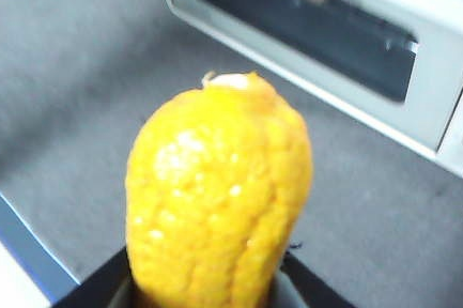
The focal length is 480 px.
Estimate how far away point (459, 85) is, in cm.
29.2
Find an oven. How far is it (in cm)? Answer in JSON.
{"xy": [356, 25], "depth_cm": 31.9}
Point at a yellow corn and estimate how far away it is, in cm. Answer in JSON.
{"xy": [217, 196], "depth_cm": 8.9}
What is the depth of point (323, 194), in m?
0.416
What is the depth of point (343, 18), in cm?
32.3
